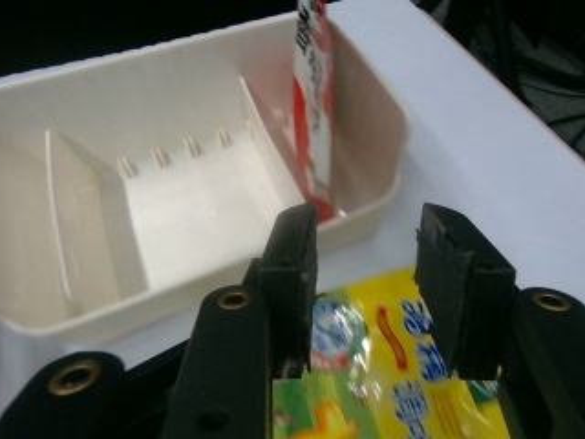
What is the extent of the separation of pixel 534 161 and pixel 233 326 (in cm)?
32.6

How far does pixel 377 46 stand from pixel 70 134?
0.952 ft

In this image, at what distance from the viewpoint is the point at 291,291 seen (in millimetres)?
75

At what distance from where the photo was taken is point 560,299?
66mm

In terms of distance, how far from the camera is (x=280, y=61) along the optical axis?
0.953 ft

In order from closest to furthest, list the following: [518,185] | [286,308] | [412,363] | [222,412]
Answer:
[222,412], [286,308], [412,363], [518,185]

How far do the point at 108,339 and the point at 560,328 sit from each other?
0.24 m

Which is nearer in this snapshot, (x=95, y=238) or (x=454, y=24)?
(x=95, y=238)

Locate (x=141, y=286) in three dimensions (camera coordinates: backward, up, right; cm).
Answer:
(-26.8, -4.3, -9.7)

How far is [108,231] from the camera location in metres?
0.29

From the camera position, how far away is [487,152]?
316 millimetres

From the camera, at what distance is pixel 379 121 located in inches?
9.66

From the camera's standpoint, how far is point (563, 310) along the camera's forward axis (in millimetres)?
63

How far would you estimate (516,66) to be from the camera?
3.959ft

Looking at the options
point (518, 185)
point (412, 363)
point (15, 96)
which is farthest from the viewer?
point (518, 185)

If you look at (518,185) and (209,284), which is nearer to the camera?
(209,284)

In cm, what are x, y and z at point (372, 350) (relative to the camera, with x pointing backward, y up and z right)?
(-21.5, -7.2, 4.4)

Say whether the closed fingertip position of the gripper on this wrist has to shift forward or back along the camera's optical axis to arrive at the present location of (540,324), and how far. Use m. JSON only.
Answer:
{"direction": "back", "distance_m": 0.051}

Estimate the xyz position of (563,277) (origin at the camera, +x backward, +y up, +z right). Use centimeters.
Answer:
(-25.2, -3.9, 18.4)

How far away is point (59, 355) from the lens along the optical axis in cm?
24.9

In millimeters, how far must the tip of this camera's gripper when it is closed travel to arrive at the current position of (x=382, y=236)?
173

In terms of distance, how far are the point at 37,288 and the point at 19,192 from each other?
2.64 inches

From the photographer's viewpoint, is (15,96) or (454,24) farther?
(454,24)

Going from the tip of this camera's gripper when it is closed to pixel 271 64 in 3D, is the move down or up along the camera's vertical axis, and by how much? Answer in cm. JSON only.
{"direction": "up", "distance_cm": 11.9}

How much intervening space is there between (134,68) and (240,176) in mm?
101

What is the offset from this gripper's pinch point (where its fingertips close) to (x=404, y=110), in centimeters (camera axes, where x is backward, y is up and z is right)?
(-10.7, 6.7, 4.4)

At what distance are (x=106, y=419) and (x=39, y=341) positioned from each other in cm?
24.3
